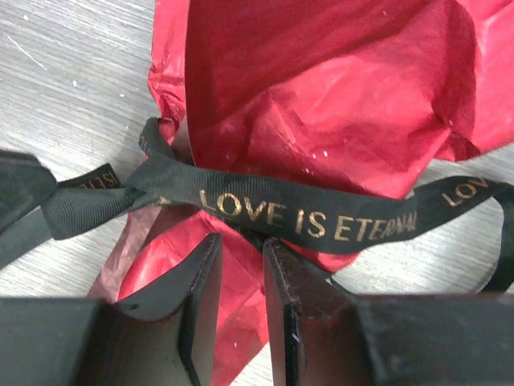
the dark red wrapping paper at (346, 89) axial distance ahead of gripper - 3.9 cm
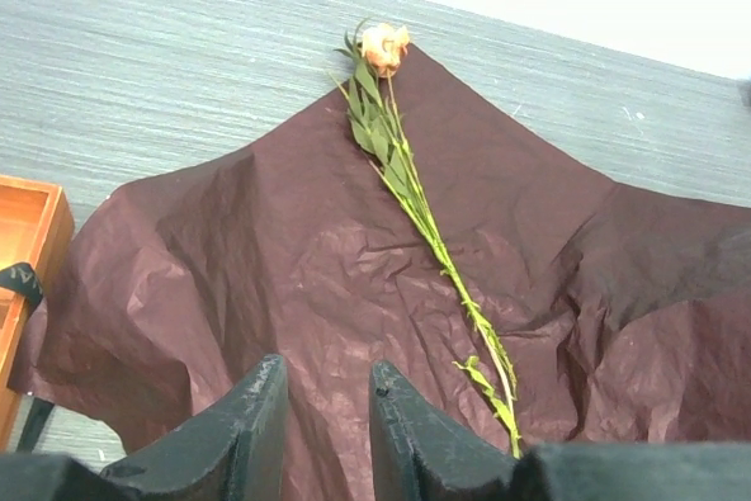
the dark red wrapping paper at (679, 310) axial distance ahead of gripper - 15.6 cm
